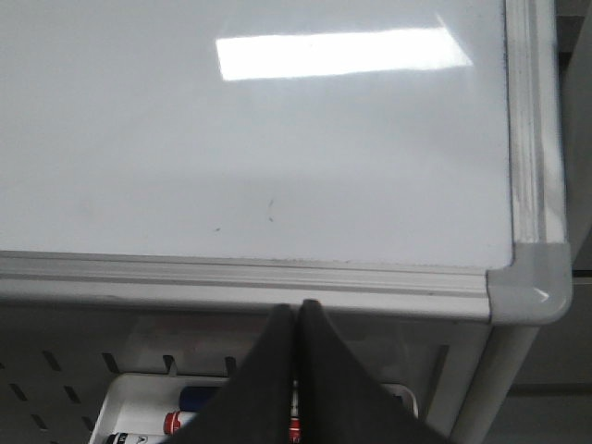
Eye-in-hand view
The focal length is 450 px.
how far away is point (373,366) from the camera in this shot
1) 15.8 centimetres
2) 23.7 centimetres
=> 2
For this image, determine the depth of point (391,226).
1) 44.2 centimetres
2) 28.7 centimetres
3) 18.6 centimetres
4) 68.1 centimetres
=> 3
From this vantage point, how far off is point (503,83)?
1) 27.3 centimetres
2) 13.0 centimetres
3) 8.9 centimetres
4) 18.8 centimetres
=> 4
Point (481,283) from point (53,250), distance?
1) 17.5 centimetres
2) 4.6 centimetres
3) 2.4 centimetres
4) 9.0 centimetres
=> 1
